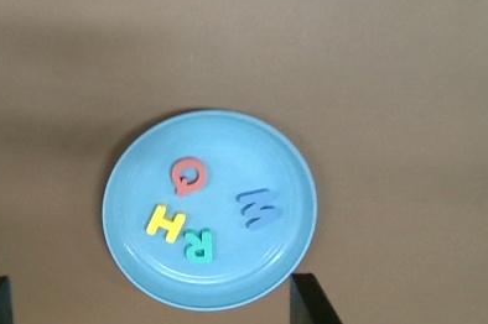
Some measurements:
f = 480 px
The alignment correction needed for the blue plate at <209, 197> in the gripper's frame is 38mm right and 59mm down.
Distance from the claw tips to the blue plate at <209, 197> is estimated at 295mm.
